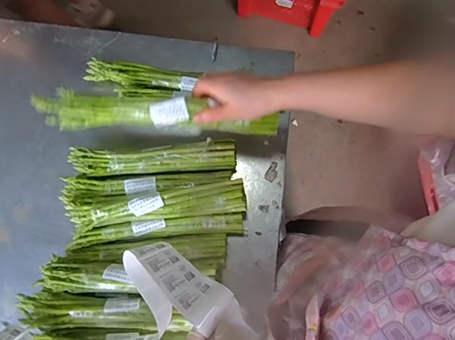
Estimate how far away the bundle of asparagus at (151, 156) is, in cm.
58.0
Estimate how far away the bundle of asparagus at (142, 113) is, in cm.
49.0
